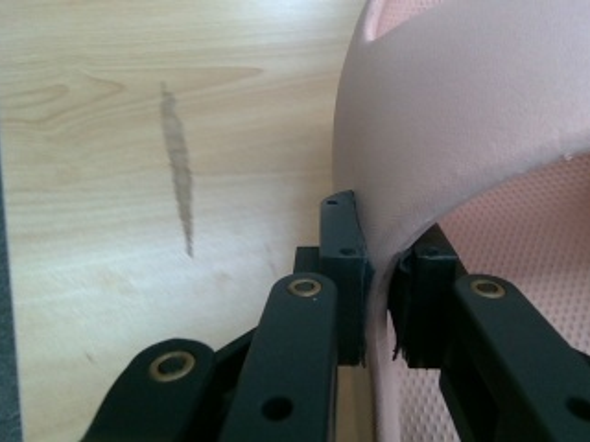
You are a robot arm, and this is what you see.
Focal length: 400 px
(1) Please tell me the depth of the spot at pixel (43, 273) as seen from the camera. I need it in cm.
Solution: 17.6 cm
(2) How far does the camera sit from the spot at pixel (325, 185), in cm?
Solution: 20.8 cm
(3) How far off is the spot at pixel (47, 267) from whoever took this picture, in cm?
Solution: 17.7 cm
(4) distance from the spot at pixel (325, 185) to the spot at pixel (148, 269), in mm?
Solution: 93 mm
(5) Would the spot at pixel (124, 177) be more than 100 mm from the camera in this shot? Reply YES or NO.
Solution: YES
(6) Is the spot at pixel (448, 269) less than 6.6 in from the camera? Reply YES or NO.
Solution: YES
